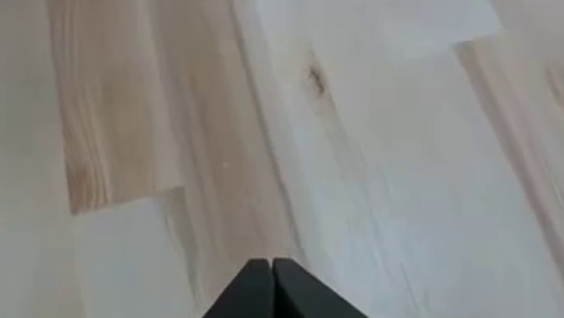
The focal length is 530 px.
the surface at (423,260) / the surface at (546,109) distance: 71 millimeters.
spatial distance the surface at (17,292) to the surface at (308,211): 105 millimeters.
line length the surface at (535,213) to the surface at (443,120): 43 millimeters.
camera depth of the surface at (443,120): 195 millimeters.
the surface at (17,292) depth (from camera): 171 millimeters.
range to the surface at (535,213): 182 millimeters.
